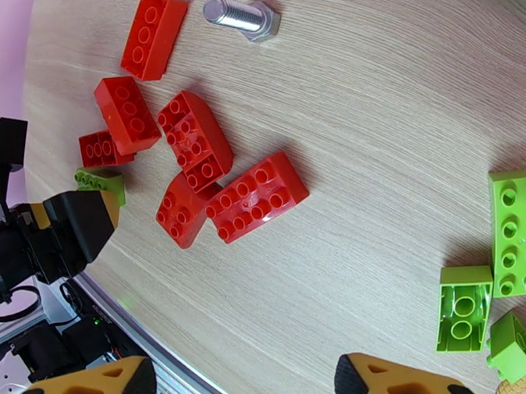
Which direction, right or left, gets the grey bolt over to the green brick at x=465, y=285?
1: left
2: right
2
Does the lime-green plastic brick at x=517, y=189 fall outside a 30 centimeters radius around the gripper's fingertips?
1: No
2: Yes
1
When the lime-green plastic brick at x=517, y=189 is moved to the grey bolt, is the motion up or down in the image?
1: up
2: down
1
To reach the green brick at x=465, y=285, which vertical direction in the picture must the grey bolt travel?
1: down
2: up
1
